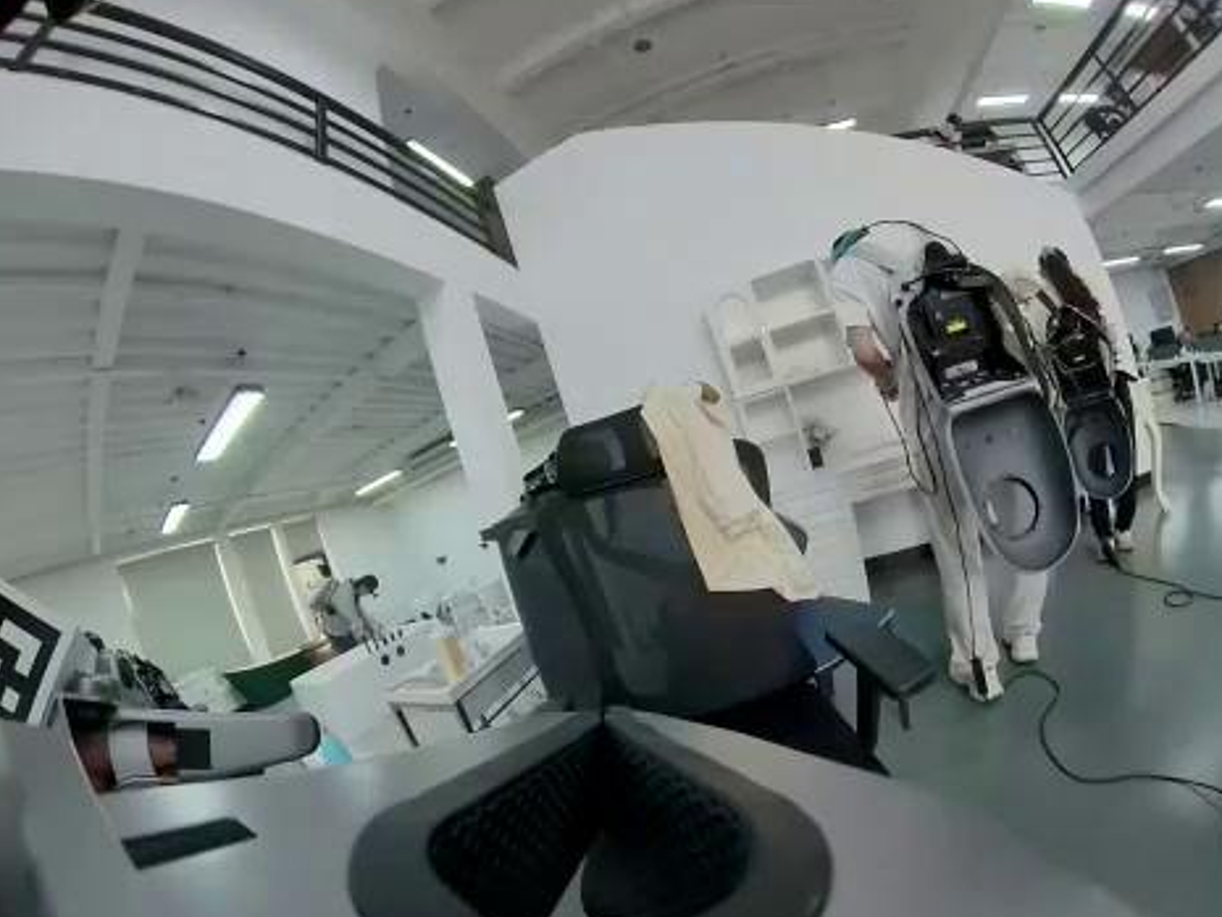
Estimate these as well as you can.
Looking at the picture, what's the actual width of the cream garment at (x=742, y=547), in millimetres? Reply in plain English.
Probably around 153 millimetres.
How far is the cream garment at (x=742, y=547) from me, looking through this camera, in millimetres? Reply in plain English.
Estimated at 773 millimetres.
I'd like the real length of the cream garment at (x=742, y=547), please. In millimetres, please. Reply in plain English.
That's around 467 millimetres.
